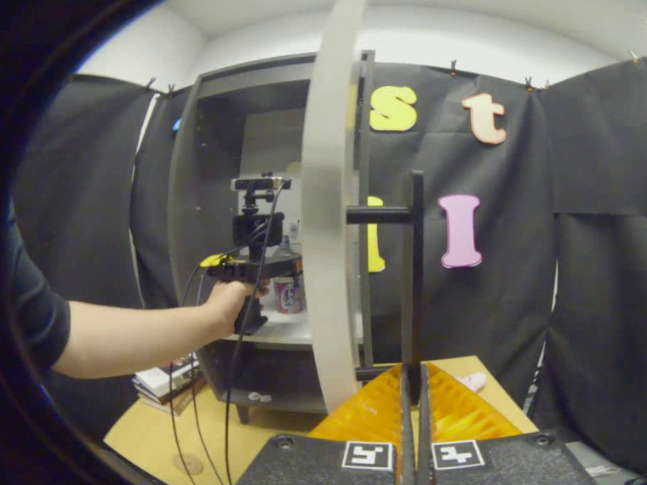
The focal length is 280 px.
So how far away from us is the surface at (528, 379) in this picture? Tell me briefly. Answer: The range from the camera to the surface at (528, 379) is 89.7 centimetres.
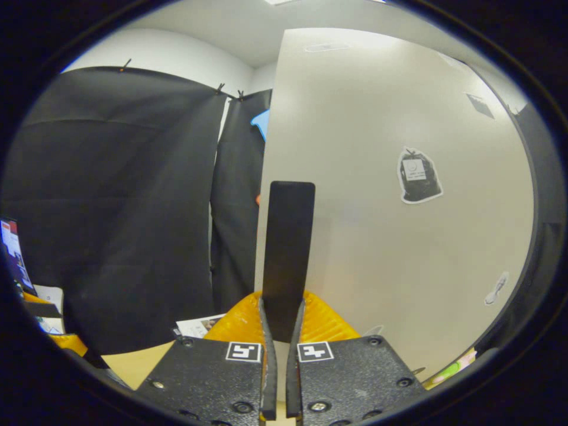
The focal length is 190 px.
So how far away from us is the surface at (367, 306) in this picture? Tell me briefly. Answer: The range from the camera to the surface at (367, 306) is 14.5 centimetres.
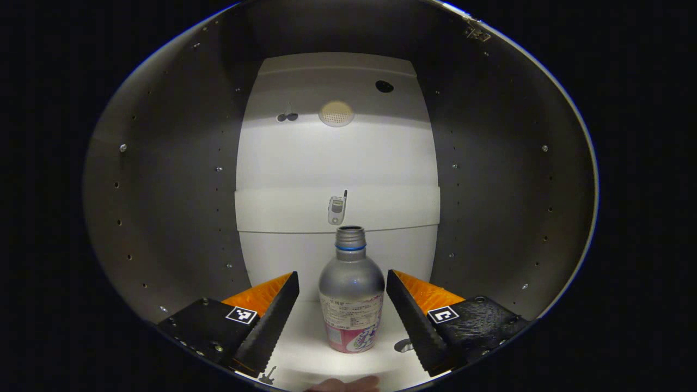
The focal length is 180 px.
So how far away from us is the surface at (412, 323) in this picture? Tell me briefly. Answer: The range from the camera to the surface at (412, 323) is 7.3 centimetres.
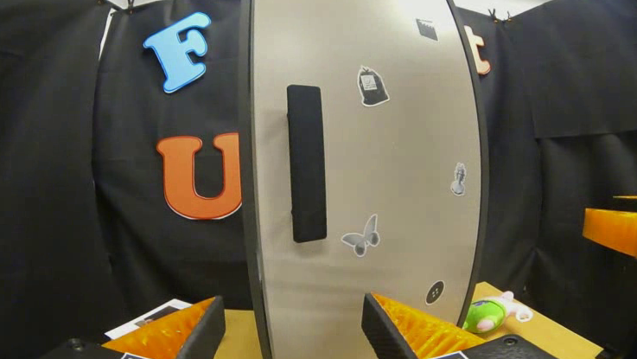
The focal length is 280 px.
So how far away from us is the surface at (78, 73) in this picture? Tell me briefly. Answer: The range from the camera to the surface at (78, 73) is 57.3 centimetres.
